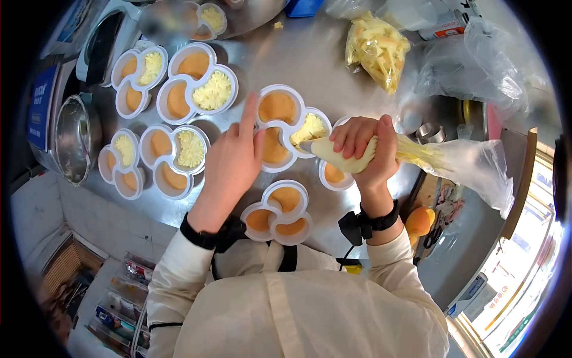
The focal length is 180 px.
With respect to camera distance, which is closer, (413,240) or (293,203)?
(293,203)

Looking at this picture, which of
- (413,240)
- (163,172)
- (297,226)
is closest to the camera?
(163,172)

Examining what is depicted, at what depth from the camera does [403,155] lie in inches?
6.68

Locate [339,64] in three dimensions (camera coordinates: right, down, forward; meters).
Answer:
(0.109, -0.253, 0.331)

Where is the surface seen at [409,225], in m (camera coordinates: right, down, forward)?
(0.339, 0.127, 0.423)

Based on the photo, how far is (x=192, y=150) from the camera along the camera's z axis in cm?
28.6

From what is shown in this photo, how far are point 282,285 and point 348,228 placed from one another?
0.124 m

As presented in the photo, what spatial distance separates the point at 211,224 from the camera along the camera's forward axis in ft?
0.742

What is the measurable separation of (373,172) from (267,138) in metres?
0.188

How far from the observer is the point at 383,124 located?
166mm

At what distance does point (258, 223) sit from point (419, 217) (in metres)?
0.423

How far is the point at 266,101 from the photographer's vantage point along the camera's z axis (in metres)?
0.290

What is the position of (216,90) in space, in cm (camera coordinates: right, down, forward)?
(-11.8, -14.7, 25.6)

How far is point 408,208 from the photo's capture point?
0.447 meters

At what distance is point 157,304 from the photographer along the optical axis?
0.542ft

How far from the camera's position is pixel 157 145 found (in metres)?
0.284

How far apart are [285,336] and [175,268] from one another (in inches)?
7.18

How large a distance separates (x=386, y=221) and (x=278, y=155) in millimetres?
214

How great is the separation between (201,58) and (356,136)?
11.30 inches

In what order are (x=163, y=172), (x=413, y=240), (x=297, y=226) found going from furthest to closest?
(x=413, y=240) > (x=297, y=226) > (x=163, y=172)

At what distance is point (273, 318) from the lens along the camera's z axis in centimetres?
16.8

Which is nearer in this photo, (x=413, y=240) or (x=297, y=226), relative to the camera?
(x=297, y=226)
